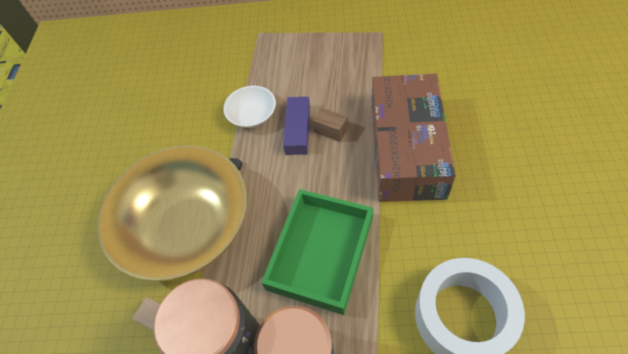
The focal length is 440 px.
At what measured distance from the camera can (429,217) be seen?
1.949ft

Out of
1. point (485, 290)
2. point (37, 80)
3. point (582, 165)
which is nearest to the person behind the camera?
point (485, 290)

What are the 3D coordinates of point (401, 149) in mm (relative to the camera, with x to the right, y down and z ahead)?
(114, -36, 576)

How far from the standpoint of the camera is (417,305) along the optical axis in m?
0.512

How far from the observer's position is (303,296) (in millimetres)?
521

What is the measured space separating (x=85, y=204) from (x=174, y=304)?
0.329m

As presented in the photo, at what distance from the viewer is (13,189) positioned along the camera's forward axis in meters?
0.678

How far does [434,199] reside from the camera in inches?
23.62

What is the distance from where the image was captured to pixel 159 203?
2.073ft

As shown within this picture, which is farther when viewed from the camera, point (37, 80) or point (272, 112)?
point (37, 80)

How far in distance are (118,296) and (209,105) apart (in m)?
0.326

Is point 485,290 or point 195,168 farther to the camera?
point 195,168

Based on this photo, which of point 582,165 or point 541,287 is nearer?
point 541,287

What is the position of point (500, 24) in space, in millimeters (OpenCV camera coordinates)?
(325, -265, 774)

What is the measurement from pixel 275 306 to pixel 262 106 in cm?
32.2

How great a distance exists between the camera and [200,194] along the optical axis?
2.084 feet

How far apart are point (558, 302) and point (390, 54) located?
45.7cm

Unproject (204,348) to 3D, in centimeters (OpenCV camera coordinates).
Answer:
(-9.6, 14.9, 38.6)

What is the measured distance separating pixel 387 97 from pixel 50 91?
1.946ft

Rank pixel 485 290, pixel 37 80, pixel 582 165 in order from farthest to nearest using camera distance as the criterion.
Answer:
pixel 37 80
pixel 582 165
pixel 485 290

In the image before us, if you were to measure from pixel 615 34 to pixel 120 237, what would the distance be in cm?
83.4

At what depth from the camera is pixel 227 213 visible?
0.610 metres

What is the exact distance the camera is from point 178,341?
1.283 ft
